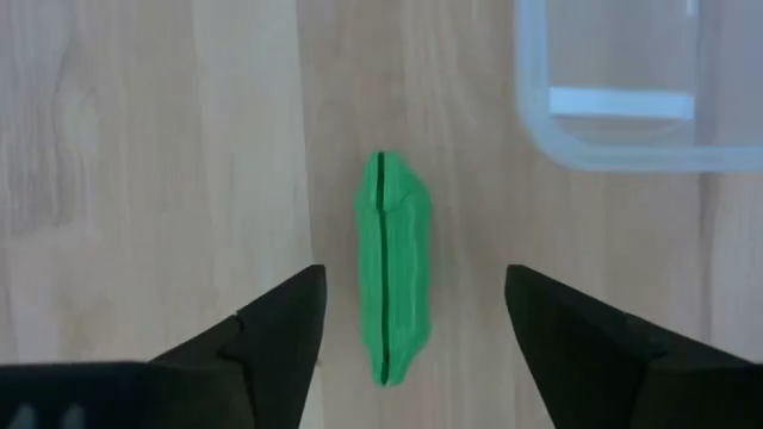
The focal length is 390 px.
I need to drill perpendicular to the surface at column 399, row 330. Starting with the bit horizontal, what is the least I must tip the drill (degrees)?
85

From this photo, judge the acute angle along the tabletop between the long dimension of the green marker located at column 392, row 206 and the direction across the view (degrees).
90

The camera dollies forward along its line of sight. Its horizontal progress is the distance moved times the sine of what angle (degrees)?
2

